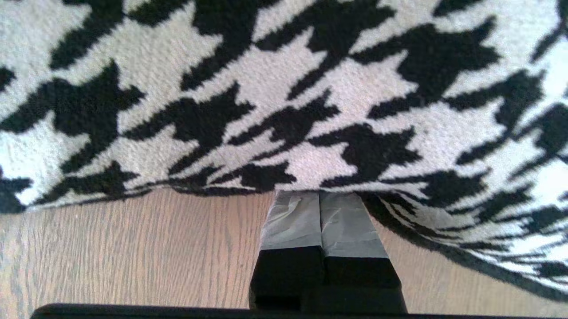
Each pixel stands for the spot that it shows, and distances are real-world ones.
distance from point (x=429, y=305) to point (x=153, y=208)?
12.7 in
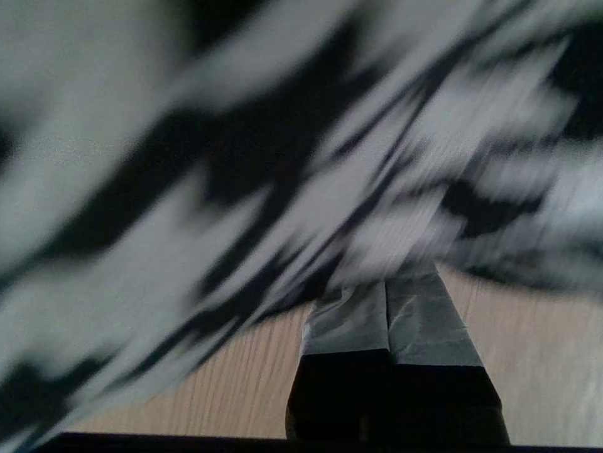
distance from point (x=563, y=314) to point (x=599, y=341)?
2.7 in
